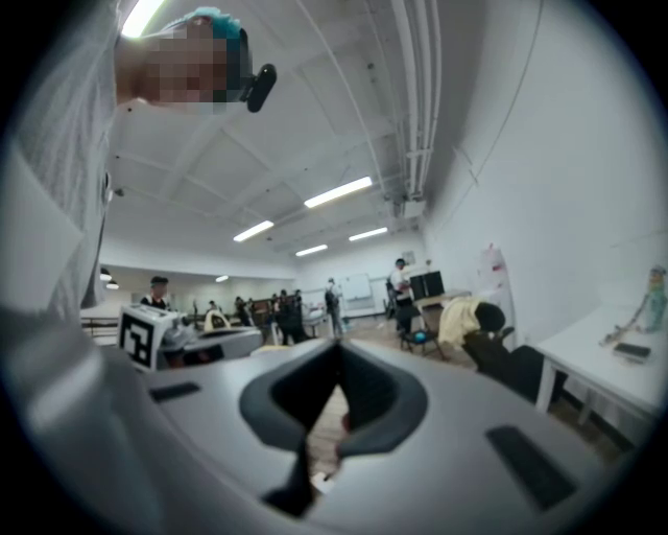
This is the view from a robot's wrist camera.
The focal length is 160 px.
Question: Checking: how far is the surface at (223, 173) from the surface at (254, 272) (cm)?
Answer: 325.8 centimetres

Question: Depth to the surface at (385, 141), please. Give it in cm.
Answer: 241.2 centimetres

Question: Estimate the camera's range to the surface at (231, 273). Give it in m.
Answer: 4.254 metres

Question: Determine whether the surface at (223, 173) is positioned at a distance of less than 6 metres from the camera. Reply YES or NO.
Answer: YES

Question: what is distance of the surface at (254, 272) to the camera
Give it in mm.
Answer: 4929 millimetres

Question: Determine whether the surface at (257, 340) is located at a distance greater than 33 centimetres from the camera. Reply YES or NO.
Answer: NO

